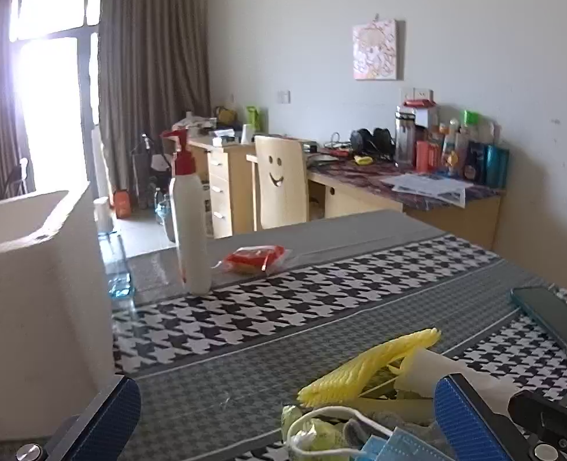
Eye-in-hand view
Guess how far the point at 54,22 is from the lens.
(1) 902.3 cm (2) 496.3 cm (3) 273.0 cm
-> 3
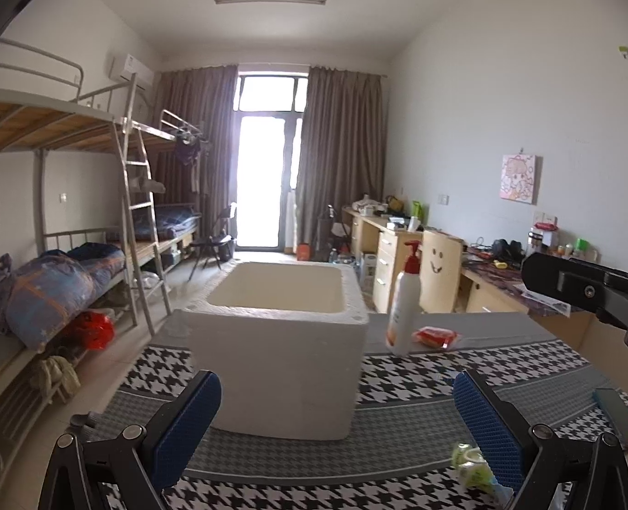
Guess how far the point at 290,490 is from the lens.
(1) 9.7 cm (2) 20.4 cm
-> 2
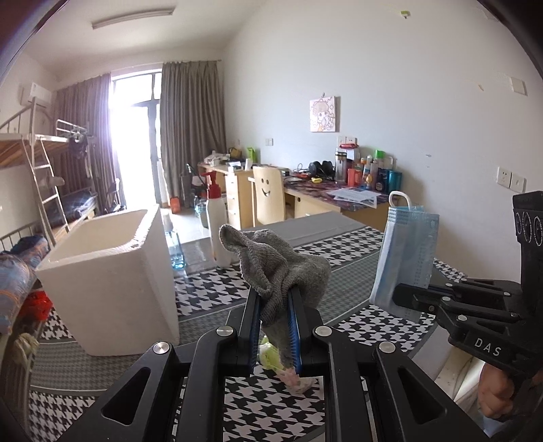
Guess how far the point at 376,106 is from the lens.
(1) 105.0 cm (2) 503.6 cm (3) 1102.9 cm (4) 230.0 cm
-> 1
